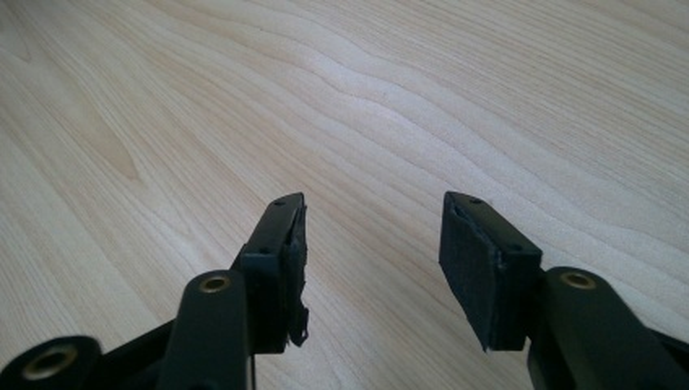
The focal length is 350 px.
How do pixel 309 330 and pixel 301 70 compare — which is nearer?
pixel 309 330

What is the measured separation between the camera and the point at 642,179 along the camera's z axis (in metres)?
0.15

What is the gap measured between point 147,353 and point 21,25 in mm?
318

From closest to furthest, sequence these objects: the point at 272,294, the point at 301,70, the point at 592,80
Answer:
1. the point at 272,294
2. the point at 592,80
3. the point at 301,70

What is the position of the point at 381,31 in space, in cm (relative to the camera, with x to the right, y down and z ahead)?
(2.1, -9.0, 19.5)

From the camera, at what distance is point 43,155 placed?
0.21 meters

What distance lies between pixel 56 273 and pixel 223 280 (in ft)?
0.58

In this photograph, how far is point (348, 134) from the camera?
0.586ft

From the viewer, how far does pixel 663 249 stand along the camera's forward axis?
0.14 meters

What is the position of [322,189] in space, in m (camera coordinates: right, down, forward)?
(-0.010, -0.003, 0.172)

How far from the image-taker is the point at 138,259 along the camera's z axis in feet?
0.59

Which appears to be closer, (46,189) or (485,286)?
(485,286)

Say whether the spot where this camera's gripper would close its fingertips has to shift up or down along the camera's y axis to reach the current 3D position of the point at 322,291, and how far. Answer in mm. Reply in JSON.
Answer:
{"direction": "down", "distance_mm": 37}

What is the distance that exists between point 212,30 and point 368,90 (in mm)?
112

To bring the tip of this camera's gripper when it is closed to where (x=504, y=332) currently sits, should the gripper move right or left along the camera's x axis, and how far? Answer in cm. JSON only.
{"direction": "right", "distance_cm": 2.5}

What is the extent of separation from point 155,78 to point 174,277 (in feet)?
0.41

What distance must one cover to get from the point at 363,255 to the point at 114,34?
0.739 feet

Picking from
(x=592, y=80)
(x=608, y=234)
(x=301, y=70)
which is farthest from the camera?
(x=301, y=70)

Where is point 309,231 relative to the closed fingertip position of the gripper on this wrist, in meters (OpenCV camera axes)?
(-0.025, 0.011, 0.055)

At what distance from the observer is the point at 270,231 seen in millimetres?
81

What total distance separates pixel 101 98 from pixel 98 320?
0.14 metres

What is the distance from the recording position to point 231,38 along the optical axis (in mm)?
214

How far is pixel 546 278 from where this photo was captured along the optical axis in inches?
2.69

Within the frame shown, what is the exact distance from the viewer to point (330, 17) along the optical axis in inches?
8.06

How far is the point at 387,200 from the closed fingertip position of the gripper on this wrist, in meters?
0.05

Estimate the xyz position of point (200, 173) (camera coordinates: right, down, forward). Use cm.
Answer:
(-7.6, -1.2, 18.8)
